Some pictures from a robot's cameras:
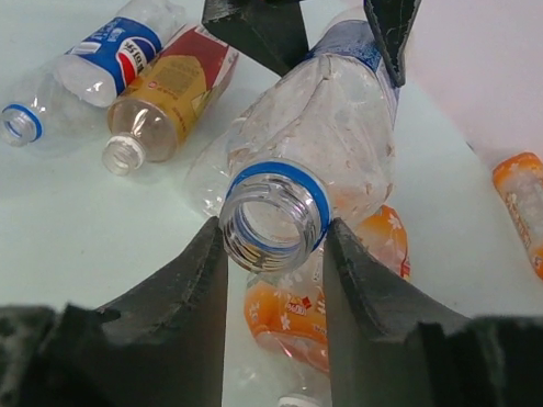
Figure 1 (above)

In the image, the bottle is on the left.
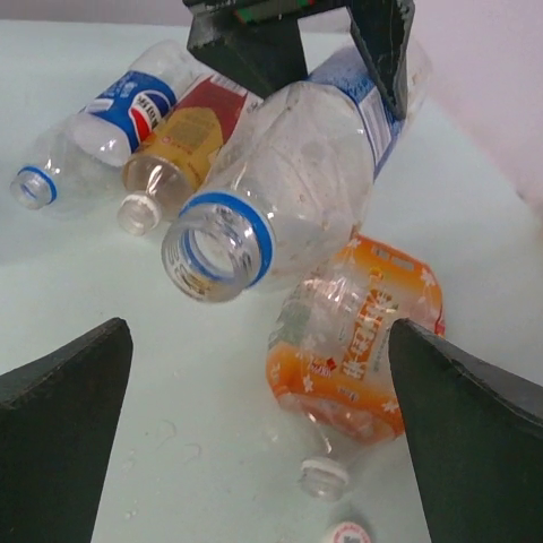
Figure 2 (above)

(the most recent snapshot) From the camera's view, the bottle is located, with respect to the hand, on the right.
